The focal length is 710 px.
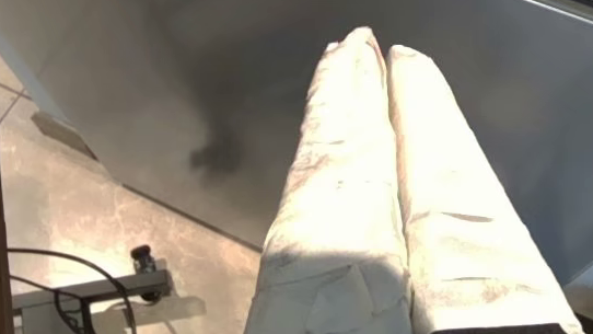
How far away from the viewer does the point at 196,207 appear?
0.984 m

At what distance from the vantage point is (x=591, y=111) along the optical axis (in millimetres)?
376

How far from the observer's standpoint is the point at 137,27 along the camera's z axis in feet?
1.752

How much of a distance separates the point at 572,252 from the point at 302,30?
298 millimetres

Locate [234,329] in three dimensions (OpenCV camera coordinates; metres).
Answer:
(-0.084, 0.223, 1.007)

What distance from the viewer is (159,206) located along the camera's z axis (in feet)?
3.520

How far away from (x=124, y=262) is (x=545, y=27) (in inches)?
32.50

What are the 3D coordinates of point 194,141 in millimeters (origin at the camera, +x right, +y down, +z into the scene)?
(-104, -26, 729)

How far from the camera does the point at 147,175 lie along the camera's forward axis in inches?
37.03

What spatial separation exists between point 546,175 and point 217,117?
0.294 metres

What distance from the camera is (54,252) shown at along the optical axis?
104.4 cm

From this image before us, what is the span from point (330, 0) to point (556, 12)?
0.124 m

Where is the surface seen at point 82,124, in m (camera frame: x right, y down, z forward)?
(-0.258, -0.052, 0.862)

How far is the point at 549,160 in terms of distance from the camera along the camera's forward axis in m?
0.443

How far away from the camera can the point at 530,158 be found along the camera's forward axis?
451 mm

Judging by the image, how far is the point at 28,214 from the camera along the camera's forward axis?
1067mm
